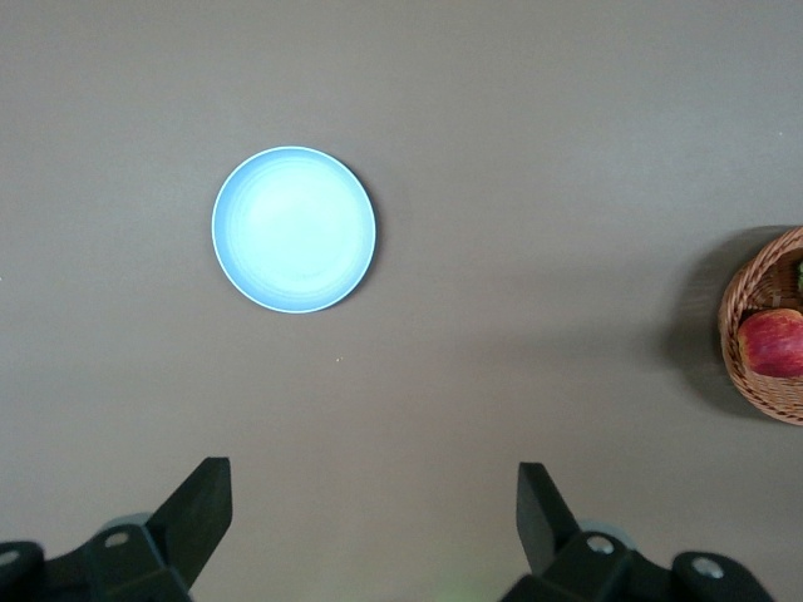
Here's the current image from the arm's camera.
Grasp planning: width of the blue plate?

about 0.20m

Depth-wise, the blue plate or the apple: which comes first?

the apple

